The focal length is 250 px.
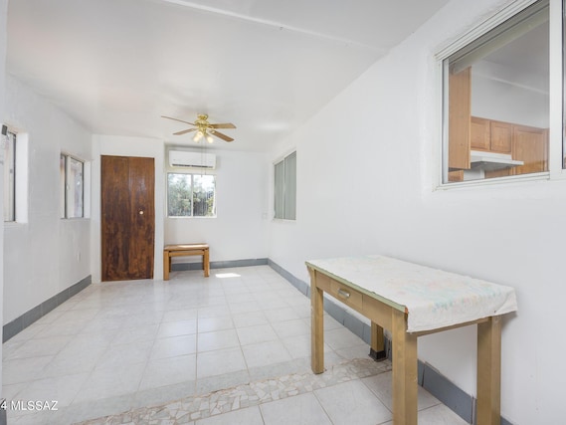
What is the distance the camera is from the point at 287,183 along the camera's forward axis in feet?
14.6

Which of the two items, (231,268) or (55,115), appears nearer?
(55,115)

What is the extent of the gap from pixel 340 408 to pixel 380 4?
247 cm

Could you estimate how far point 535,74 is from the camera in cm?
151

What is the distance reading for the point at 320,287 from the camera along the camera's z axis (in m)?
1.71

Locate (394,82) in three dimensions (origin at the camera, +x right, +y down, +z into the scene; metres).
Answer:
(0.87, -1.01, 1.92)

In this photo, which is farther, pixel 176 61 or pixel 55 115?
pixel 55 115

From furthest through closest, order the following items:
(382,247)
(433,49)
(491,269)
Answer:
1. (382,247)
2. (433,49)
3. (491,269)

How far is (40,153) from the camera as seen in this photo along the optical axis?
288cm

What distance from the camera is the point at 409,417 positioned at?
1.03 meters

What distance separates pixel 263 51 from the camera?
200cm

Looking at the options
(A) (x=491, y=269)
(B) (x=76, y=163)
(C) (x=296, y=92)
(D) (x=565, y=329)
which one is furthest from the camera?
(B) (x=76, y=163)

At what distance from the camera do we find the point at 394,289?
46.9 inches

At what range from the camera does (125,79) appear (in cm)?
244

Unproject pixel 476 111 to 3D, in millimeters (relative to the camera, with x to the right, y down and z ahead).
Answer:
(1297, -670, 1629)

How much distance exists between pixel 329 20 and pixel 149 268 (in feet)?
14.8

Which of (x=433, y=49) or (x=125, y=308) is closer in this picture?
(x=433, y=49)

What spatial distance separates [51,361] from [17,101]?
8.06 ft

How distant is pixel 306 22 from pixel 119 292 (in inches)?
164

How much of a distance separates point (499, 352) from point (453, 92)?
1.54 metres

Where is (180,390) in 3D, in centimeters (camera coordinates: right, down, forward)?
(-68, 120, 169)

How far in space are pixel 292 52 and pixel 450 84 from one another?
1.18 m

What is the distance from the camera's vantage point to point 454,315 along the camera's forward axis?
3.43ft
